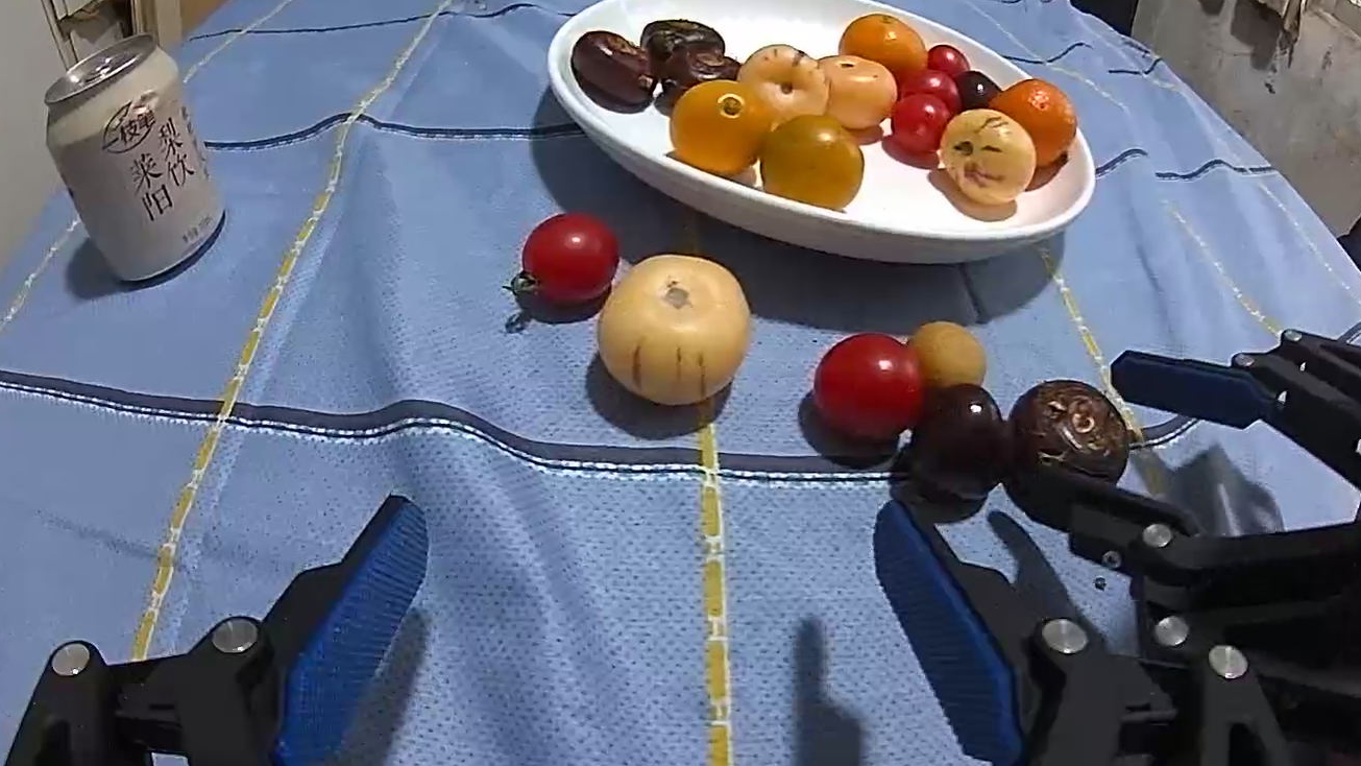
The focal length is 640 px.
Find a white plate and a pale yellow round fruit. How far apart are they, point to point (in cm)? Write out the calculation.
White plate: at (886, 234), depth ≈ 18.1 cm
Pale yellow round fruit: at (678, 319), depth ≈ 16.4 cm
Offset across the image ≈ 6.9 cm
Depth offset = 18.1 - 16.4 = 1.7 cm
Total distance = √(offset across the image² + depth offset²) = √(6.9² + 1.7²) = 7.1 cm
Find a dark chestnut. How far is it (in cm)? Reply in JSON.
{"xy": [614, 69], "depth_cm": 26.0}
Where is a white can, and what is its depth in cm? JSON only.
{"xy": [127, 154], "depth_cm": 17.0}
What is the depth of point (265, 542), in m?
0.143
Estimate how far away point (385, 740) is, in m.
0.112
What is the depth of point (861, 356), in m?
0.164
